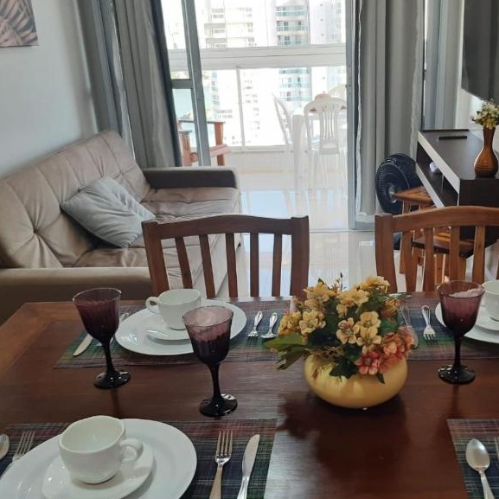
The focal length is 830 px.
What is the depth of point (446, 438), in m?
1.186
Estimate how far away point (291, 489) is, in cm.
109.6
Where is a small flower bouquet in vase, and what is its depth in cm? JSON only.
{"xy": [348, 342], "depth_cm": 121.6}
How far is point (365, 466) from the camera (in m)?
1.134
